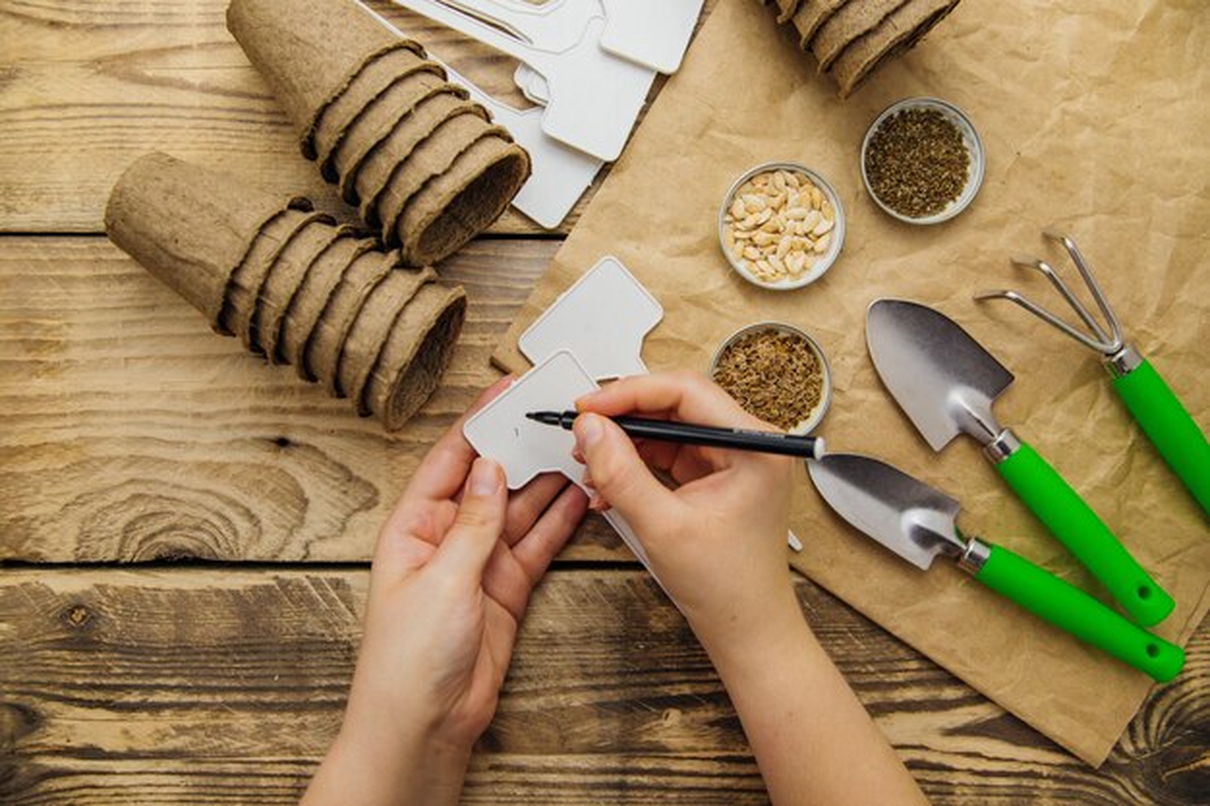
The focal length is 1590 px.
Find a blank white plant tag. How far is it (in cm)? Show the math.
Location: (538, 437)
Edge pixels: (511, 387), (648, 569)
Apparent span = sqrt((648 - 511)^2 + (569 - 387)^2) = 228 px
Real span: about 11.5 cm
Distance = focal length * real span / apparent span = 1590 * 11.5 / 228 = 80.2 cm
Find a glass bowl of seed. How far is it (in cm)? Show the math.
Location: (781, 227)
Edge pixels: (776, 163), (787, 290)
Apparent span = sqrt((787 - 776)^2 + (290 - 163)^2) = 127 px
Real span: about 6.6 cm
Distance = focal length * real span / apparent span = 1590 * 6.6 / 127 = 82.6 cm
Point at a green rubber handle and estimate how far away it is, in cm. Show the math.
Location: (1079, 613)
Edge pixels: (984, 563), (1180, 669)
Apparent span = sqrt((1180 - 984)^2 + (669 - 563)^2) = 223 px
Real span: about 11.2 cm
Distance = focal length * real span / apparent span = 1590 * 11.2 / 223 = 79.9 cm
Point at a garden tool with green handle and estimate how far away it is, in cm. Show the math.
Location: (988, 563)
Edge pixels: (806, 462), (1178, 671)
Apparent span = sqrt((1178 - 806)^2 + (671 - 462)^2) = 427 px
Real span: about 21.6 cm
Distance = focal length * real span / apparent span = 1590 * 21.6 / 427 = 80.4 cm
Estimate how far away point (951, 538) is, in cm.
80.3
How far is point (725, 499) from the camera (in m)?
0.744
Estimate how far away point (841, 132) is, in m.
0.825
